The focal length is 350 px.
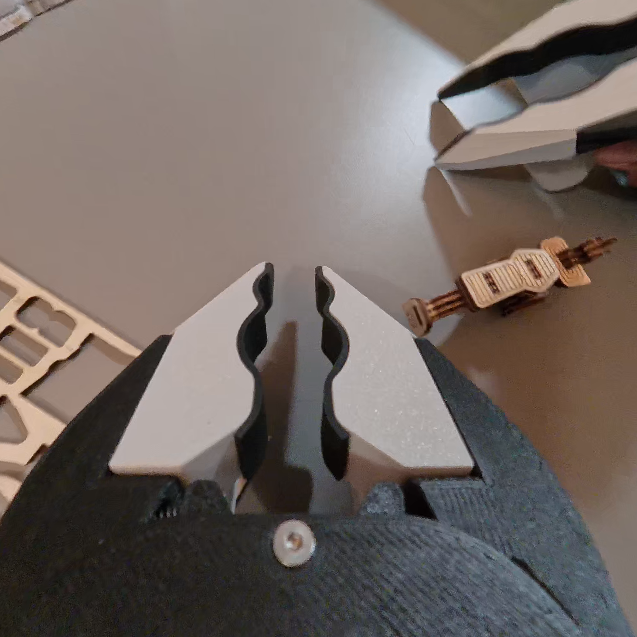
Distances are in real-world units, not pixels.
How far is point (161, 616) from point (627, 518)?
20.5 centimetres

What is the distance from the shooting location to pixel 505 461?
0.068 meters

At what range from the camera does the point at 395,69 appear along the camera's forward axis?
22.0 centimetres

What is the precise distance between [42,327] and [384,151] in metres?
0.192

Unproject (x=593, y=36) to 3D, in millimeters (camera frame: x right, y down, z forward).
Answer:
(132, -137, 172)

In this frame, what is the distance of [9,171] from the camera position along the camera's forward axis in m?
0.155

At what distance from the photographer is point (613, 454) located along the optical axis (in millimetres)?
175

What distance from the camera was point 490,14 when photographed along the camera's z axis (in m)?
0.252

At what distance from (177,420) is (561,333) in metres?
0.193

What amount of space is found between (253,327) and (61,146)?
153 millimetres

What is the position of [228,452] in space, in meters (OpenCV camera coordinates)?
(-0.018, 0.025, 0.067)

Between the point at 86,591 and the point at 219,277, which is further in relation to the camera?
the point at 219,277

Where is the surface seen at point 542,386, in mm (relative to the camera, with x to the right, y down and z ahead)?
(107, 33, 178)

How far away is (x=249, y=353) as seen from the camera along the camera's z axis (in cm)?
8.9

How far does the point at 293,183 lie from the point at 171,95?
84mm

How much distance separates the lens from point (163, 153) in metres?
0.173

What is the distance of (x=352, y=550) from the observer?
0.051m

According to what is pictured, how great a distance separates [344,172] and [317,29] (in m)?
0.109

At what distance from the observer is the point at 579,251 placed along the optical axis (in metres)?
0.164
